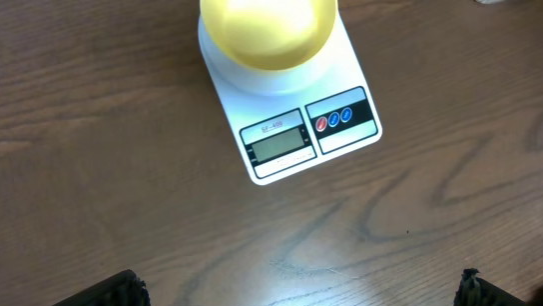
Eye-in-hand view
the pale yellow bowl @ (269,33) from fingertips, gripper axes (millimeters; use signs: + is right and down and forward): (-35, -62, 280)
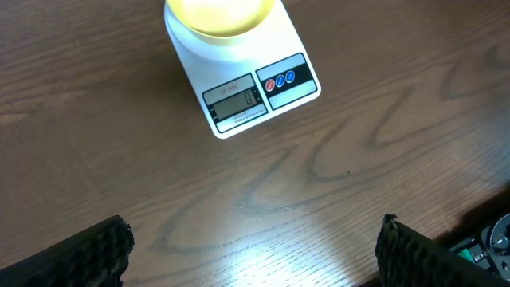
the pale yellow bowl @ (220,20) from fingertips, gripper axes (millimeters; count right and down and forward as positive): (-44, -69, 271)
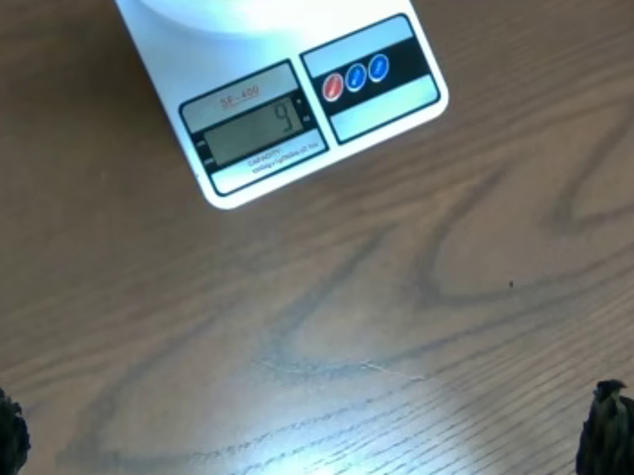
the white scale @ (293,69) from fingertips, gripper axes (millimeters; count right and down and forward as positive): (-8, -4, 259)
